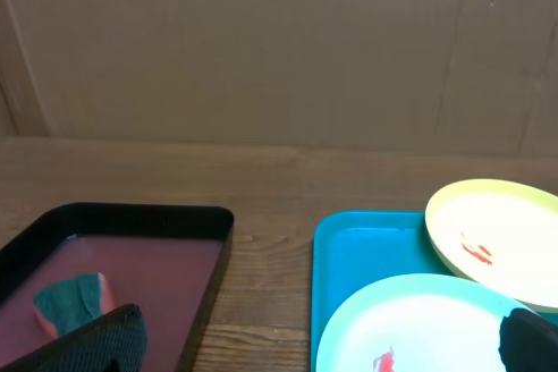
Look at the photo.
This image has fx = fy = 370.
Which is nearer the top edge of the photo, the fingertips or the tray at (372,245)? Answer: The tray at (372,245)
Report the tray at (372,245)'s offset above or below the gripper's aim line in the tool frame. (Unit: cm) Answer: Down: 15 centimeters
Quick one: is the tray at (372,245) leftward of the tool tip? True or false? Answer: False
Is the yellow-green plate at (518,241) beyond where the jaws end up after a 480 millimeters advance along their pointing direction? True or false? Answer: False
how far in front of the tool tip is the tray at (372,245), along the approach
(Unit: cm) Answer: 26 centimeters
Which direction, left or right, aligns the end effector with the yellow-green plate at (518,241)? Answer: Right
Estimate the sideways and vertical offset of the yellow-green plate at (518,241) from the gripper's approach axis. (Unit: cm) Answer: Right: 21 centimeters, down: 15 centimeters
